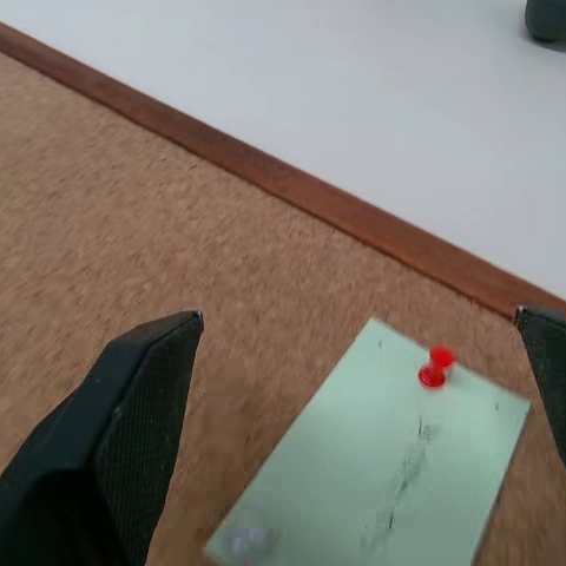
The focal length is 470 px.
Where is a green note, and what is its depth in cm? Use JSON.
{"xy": [386, 472], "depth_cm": 11.3}
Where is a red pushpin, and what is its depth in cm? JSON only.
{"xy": [433, 374], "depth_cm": 12.7}
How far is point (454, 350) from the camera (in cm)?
13.8
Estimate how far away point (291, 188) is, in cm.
17.9
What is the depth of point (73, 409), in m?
0.06
